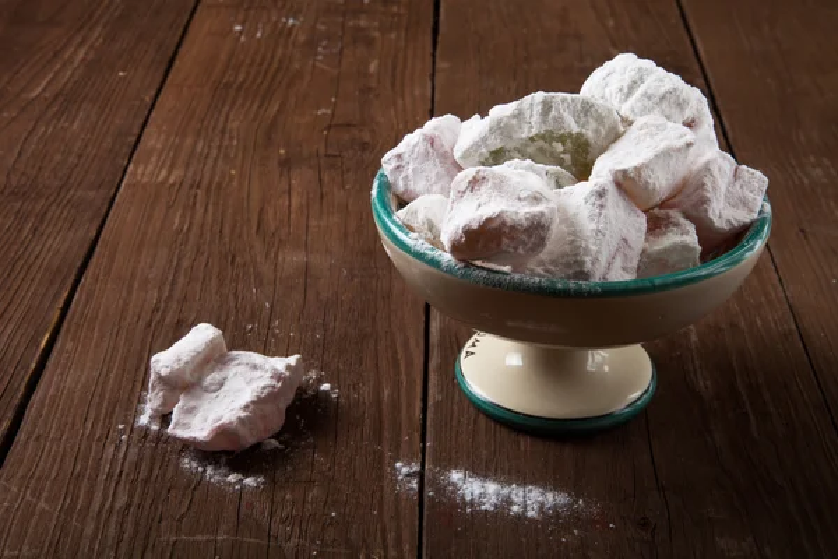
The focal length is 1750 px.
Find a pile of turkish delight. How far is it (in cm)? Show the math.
Location: (580, 180)
Opposite edges: (393, 186), (761, 175)
Size in the image = √((761 - 393)² + (186 - 175)²) = 368 px
True size ≈ 11.6 cm
Distance = focal length × true size / size in the image = 1750 × 11.6 / 368 = 55.2 cm
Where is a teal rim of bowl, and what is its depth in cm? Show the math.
Location: (553, 284)
Opposite edges: (383, 234), (757, 250)
Size in the image = √((757 - 383)² + (250 - 234)²) = 374 px
True size ≈ 11.4 cm
Distance = focal length × true size / size in the image = 1750 × 11.4 / 374 = 53.3 cm
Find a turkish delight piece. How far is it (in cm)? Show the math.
Location: (542, 133)
Opposite edges: (457, 141), (620, 125)
Size in the image = √((620 - 457)² + (141 - 125)²) = 164 px
True size ≈ 5.2 cm
Distance = focal length × true size / size in the image = 1750 × 5.2 / 164 = 55.5 cm
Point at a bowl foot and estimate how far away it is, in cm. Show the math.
Location: (555, 385)
Opposite edges: (457, 376), (654, 391)
Size in the image = √((654 - 457)² + (391 - 376)²) = 198 px
True size ≈ 6.7 cm
Distance = focal length × true size / size in the image = 1750 × 6.7 / 198 = 59.2 cm
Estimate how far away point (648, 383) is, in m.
0.602
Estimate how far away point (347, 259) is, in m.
0.687
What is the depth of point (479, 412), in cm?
59.7
